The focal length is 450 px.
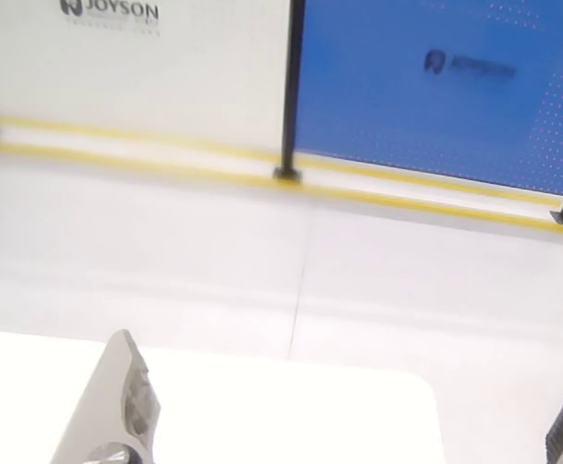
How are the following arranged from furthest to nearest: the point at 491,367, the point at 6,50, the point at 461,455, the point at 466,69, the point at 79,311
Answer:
the point at 6,50 → the point at 466,69 → the point at 79,311 → the point at 491,367 → the point at 461,455

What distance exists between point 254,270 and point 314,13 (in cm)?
107.5

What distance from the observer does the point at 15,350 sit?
485 millimetres

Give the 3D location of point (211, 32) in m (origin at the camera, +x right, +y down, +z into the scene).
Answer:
(-0.282, -0.808, 2.048)

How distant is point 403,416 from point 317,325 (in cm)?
100.3

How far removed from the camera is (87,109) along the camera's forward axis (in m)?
2.338

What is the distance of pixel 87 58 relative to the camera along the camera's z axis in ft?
7.233

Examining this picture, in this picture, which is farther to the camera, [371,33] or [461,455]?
[371,33]

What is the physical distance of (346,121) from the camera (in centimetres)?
211.8

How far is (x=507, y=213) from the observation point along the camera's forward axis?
6.645 ft

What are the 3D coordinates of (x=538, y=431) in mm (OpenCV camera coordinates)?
(713, 555, 1079)

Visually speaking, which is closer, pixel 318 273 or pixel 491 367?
pixel 491 367

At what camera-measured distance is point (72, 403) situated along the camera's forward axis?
432 mm

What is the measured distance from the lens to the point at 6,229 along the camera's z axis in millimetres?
1798

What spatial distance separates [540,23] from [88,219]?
1.943 m

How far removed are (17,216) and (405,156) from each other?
160.7 cm

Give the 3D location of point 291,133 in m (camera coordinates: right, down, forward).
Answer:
(0.044, -0.448, 2.179)

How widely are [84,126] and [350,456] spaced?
7.649 ft

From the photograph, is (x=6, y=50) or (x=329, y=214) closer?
(x=329, y=214)

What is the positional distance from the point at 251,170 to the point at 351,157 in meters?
0.474

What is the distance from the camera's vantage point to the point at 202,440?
0.399 meters

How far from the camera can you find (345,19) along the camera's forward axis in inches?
75.40

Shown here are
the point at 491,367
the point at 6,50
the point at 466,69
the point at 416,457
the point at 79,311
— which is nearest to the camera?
the point at 416,457
